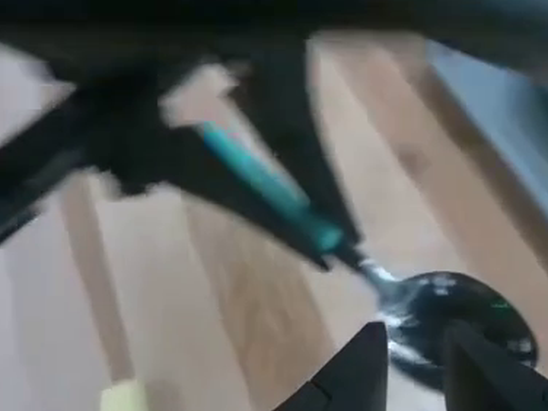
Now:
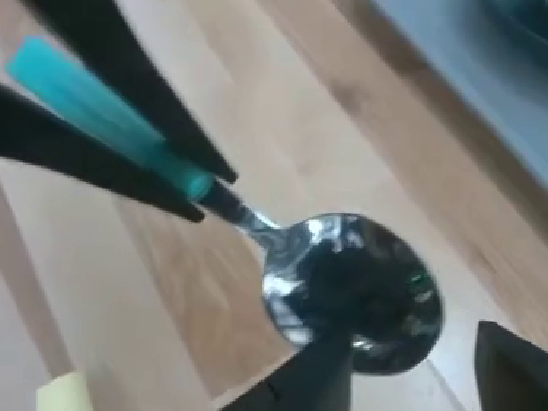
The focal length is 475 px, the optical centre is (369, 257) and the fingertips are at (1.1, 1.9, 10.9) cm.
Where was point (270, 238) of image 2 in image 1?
[384, 289]
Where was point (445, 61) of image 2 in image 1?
[506, 143]
